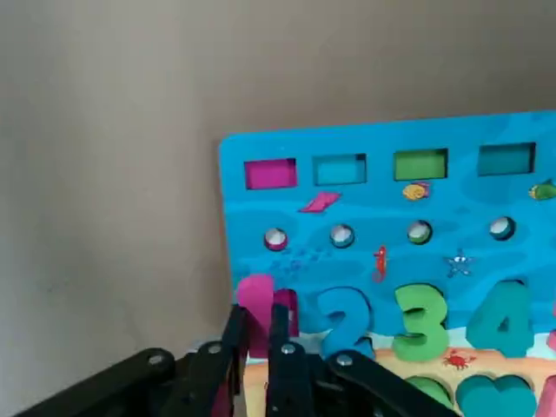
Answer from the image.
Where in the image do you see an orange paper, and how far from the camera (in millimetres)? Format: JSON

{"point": null, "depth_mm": null}

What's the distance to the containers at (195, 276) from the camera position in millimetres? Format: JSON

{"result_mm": null}

